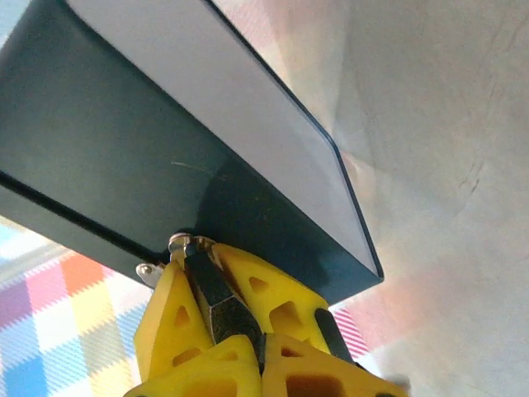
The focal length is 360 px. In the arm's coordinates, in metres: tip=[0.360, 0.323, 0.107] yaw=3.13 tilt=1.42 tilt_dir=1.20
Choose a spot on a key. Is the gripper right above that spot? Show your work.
Key: at (180, 241)
Where the gripper would land: right of the image
Offset right in the image ≈ -0.035 m
Offset up in the image ≈ -0.029 m
Image right, in the arm's axes = (cos(yaw), sin(yaw)) = (cos(3.13), sin(3.13)) = (-1.000, 0.012)
Image up, in the arm's axes = (-sin(yaw), cos(yaw)) = (-0.012, -1.000)
Move = offset right · image right + offset up · image up = -0.035 · (-1.000, 0.012) + (-0.029) · (-0.012, -1.000) = (0.035, 0.029) m
Target = tip + move = (0.360, 0.323) + (0.035, 0.029) = (0.395, 0.352) m
Length of the move = √(0.035² + 0.029²) = 0.045 m
Lined up (within 0.02 m)? 0.045 ≥ 0.02, so no
